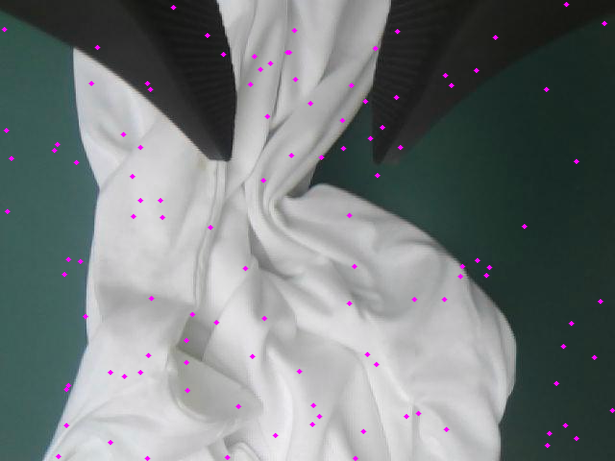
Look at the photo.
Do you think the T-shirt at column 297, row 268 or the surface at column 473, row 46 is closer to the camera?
The surface at column 473, row 46

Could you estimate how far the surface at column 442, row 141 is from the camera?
Roughly 23.9 cm

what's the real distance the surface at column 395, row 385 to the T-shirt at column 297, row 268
Roughly 7.5 cm

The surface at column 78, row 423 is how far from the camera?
Roughly 21.9 cm

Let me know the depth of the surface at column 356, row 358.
Roughly 24.5 cm

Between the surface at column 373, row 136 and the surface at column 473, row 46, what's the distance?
Roughly 4.8 cm

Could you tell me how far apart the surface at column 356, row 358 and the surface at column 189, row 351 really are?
Roughly 8.4 cm

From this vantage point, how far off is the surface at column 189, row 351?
Roughly 23.6 cm

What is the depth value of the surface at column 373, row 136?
Roughly 11.7 cm

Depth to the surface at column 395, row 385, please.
Roughly 23.3 cm

